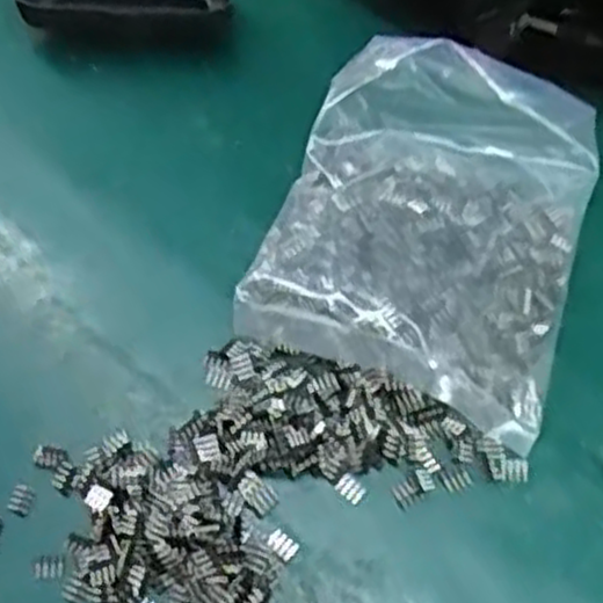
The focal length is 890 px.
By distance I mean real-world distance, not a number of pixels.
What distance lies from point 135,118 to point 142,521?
20.9cm

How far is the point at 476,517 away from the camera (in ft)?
1.079

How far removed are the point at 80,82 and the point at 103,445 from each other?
206mm

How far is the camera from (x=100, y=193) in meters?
0.416

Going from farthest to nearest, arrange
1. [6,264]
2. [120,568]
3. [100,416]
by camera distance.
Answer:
[6,264]
[100,416]
[120,568]

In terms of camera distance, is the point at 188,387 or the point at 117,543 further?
the point at 188,387

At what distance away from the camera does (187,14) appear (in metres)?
0.446

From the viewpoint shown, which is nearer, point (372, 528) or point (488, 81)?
point (372, 528)

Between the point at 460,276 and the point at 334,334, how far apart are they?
60 millimetres

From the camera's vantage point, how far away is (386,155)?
1.298ft

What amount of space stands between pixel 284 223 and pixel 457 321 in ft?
0.266

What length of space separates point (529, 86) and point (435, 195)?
7.8 centimetres

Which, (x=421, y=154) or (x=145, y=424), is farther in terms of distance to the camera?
(x=421, y=154)

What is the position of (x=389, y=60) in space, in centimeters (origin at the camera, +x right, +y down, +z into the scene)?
(4.0, -11.0, 40.3)

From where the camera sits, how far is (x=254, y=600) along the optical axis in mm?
303

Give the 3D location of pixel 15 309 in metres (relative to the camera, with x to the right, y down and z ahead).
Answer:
(-0.121, 0.003, 0.366)

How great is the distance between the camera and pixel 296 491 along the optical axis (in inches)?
12.96

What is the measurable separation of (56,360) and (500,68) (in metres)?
0.236

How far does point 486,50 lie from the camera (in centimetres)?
40.7

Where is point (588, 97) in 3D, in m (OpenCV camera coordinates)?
(0.135, -0.097, 0.429)

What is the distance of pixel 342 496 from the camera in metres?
0.329

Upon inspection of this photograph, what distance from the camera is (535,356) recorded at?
35.7cm

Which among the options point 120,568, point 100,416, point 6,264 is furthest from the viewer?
point 6,264
